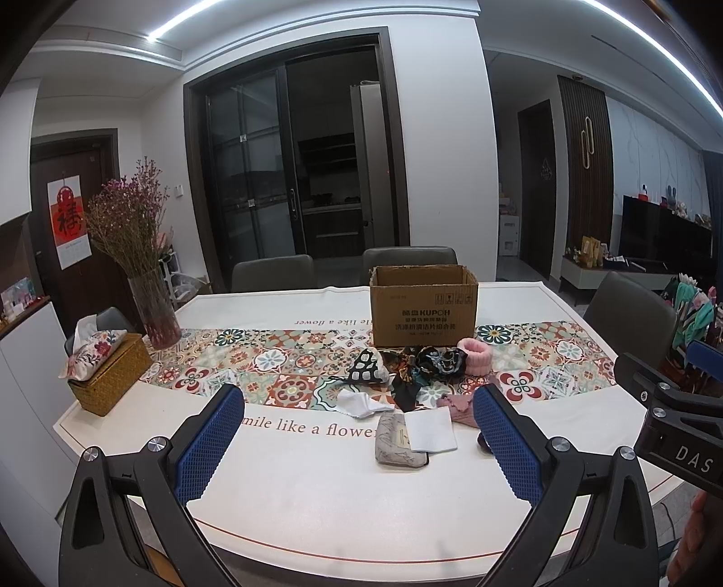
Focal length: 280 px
Measure how far the table near column 280, row 506 and point column 308, row 408 are from each other. -> approx. 20.2 centimeters
Going by depth from the camera, is point column 447, row 222 the nearer one relative to the table near column 280, row 506? -> no
How far from the camera would you say point column 164, row 440 is? -> approx. 6.8 centimeters
